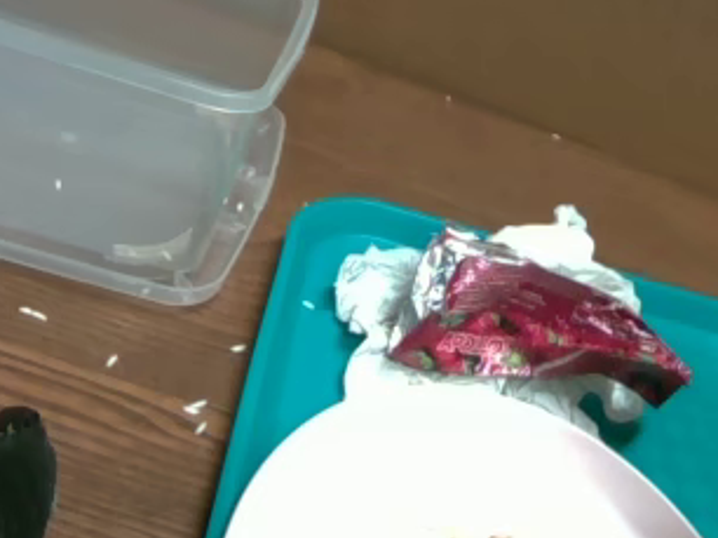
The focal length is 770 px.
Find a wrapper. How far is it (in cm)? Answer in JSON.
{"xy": [503, 320], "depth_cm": 33.6}
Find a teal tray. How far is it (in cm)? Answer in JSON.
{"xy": [702, 447], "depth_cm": 36.3}
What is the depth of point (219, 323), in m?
0.328
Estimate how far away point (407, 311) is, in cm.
32.9
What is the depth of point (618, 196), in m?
0.576
